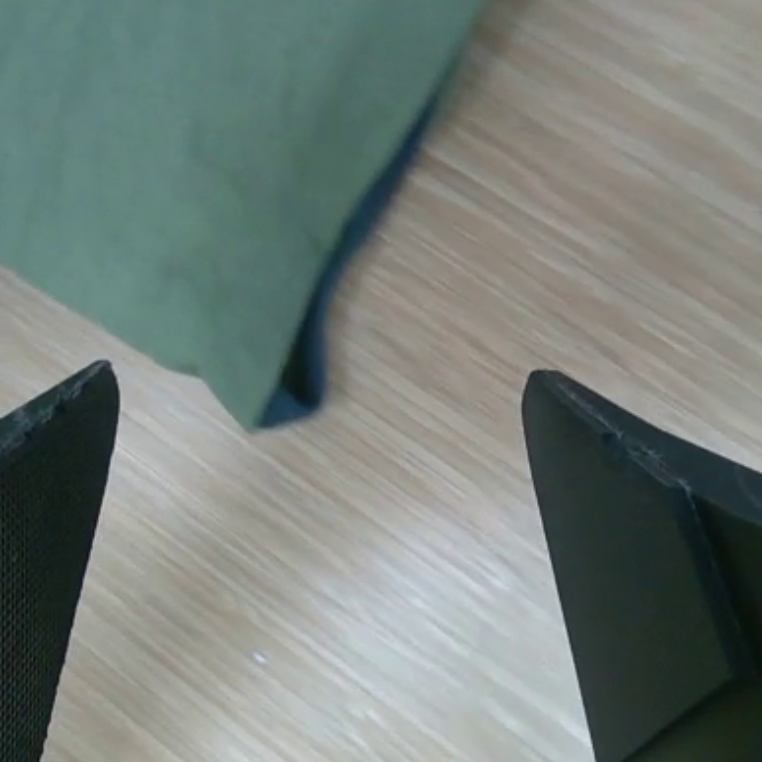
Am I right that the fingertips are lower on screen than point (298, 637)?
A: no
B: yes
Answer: A
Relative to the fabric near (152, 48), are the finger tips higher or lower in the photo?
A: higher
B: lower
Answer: B
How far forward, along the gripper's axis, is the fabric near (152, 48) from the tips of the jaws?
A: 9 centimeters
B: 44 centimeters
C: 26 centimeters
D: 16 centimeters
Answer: D
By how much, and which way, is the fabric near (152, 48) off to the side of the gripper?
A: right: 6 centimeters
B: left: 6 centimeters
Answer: B
